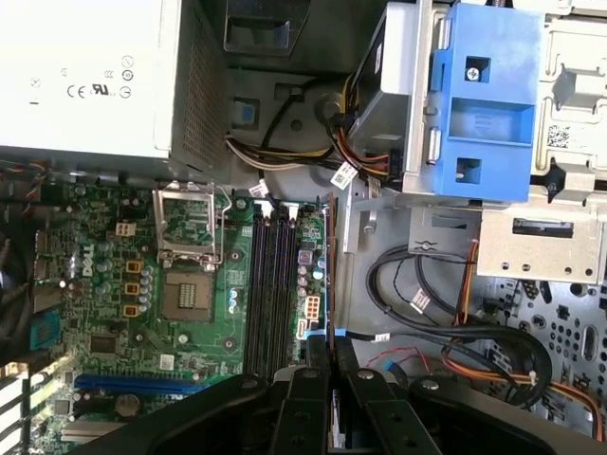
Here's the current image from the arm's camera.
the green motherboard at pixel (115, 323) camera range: 31 cm
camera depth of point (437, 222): 27 cm
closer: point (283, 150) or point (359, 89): point (359, 89)
